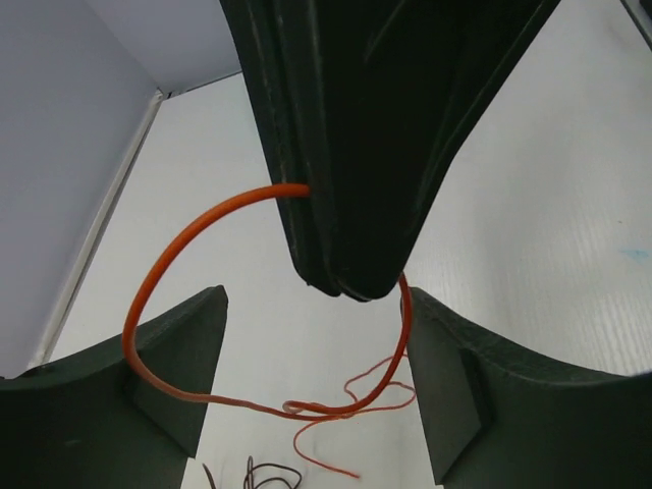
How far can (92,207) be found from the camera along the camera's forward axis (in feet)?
2.047

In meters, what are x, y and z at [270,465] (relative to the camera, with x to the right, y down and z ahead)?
(-0.047, 0.171, 0.315)

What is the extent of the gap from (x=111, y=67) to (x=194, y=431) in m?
0.768

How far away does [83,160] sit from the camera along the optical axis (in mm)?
619

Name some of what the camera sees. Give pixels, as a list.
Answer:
- thin orange wire [129, 328]

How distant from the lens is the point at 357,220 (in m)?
0.062

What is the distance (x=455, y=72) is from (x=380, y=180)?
0.025 metres

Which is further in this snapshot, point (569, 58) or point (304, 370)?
point (569, 58)

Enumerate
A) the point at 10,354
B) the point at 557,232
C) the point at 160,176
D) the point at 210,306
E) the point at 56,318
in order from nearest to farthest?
the point at 210,306
the point at 557,232
the point at 10,354
the point at 56,318
the point at 160,176

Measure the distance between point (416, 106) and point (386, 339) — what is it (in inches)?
11.35

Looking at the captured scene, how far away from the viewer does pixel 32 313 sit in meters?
0.518

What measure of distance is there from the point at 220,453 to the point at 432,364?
290 mm

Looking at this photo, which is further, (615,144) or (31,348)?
(31,348)

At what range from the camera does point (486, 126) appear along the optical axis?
16.34 inches

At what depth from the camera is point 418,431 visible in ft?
0.946

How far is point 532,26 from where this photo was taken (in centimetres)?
7.1

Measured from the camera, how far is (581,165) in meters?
0.351

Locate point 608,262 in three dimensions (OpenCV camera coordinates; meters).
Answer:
(0.213, 0.009, 0.300)
